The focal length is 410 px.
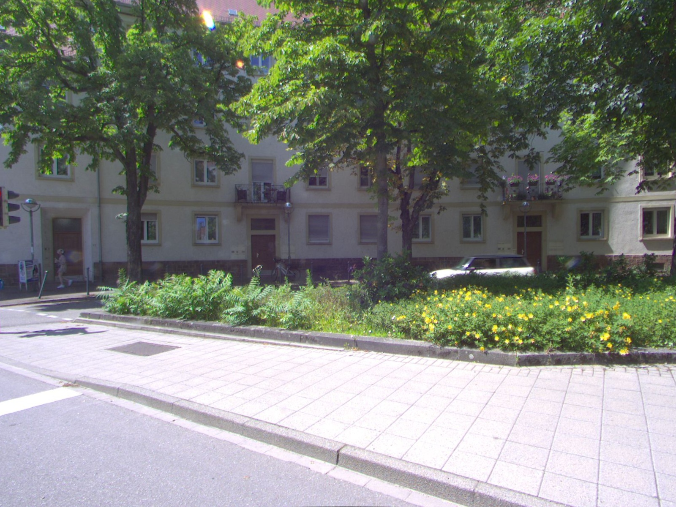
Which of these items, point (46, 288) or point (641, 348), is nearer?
point (641, 348)

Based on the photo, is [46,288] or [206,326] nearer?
[206,326]

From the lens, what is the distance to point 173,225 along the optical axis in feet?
72.5

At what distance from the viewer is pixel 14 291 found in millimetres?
17077

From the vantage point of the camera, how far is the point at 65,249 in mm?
18726

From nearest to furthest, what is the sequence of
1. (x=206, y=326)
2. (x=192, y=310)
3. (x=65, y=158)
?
(x=206, y=326) → (x=192, y=310) → (x=65, y=158)

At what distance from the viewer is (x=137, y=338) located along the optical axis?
25.6ft

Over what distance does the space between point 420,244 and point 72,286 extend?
17.7 meters

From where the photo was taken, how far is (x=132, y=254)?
715 inches

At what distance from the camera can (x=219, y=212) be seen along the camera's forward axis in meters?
22.8

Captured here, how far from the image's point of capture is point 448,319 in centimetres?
550

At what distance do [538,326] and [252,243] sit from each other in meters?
19.9

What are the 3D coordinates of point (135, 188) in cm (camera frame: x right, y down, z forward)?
(-867, -269, 1797)

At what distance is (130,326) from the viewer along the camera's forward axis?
8.85m

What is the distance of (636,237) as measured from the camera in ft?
72.0

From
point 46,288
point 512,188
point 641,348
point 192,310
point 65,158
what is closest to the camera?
point 641,348

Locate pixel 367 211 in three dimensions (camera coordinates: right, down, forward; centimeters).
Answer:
(176, -232, 2427)

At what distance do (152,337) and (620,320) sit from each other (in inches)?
296

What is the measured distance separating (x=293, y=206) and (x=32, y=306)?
13.5 m

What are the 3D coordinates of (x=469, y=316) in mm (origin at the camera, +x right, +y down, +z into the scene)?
(1670, 771, 5227)

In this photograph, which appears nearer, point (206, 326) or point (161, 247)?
point (206, 326)

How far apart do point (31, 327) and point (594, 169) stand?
21.6 meters

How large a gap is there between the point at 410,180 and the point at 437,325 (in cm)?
1567
